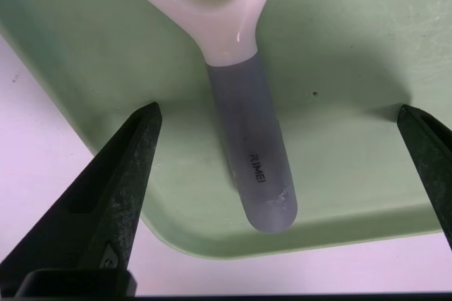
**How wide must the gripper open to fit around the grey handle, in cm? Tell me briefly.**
For the grey handle, the width is 2.0 centimetres.

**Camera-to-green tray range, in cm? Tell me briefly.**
The green tray is at a depth of 10.3 centimetres.

